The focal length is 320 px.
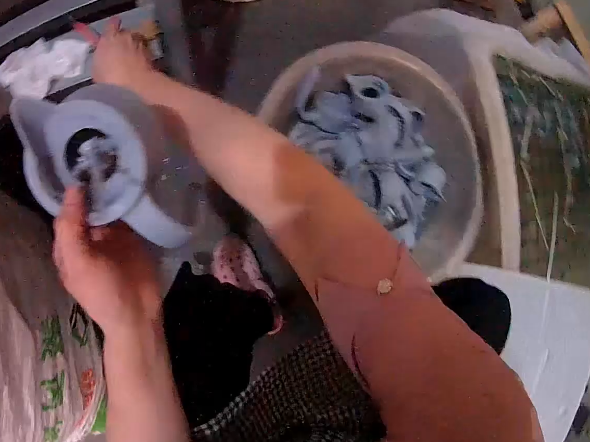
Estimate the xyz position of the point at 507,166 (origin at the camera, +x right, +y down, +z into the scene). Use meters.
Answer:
(0.486, -0.130, 0.601)

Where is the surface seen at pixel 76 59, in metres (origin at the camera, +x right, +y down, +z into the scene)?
(-0.307, -0.252, 0.349)

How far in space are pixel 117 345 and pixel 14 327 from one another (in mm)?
293

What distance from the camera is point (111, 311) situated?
0.604 ft

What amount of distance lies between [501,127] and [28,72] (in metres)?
0.914

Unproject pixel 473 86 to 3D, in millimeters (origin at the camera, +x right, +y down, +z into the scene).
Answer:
(441, -325, 634)

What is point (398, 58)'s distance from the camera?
69.0cm

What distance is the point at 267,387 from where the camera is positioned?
1.263 feet

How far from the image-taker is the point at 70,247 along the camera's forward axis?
6.45 inches

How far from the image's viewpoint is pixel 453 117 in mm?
698

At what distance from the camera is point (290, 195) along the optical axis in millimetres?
248

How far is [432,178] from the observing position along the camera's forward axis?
2.478 feet

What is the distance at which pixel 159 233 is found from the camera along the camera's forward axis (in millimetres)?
213

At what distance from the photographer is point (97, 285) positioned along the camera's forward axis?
6.90 inches

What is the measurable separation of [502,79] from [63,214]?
85.6cm
